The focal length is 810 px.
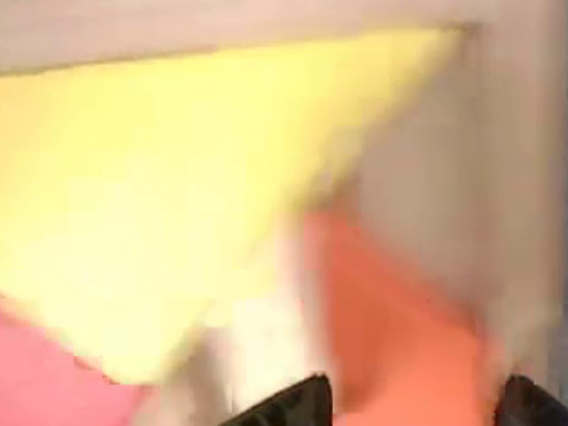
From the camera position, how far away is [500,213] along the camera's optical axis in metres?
0.11

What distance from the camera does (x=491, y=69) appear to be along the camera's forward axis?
10.5cm

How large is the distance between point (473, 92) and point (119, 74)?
0.154 feet

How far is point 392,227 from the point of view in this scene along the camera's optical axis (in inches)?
4.62

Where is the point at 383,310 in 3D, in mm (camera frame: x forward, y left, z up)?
(122, -15, -15)

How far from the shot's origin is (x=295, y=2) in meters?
0.10

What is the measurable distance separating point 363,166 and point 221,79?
2.2 centimetres

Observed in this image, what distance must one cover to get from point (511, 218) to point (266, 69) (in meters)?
0.04

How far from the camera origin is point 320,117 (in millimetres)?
110

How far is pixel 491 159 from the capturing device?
11.0 centimetres

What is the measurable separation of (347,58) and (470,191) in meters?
0.03

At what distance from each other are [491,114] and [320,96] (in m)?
0.02

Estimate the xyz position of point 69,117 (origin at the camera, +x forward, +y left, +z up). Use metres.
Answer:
(0.114, 0.029, 0.013)

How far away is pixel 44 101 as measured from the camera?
114 mm

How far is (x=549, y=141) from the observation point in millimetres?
108

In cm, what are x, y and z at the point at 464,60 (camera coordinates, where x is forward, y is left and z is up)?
(10.7, -2.4, 2.0)

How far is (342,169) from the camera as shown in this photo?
114 mm
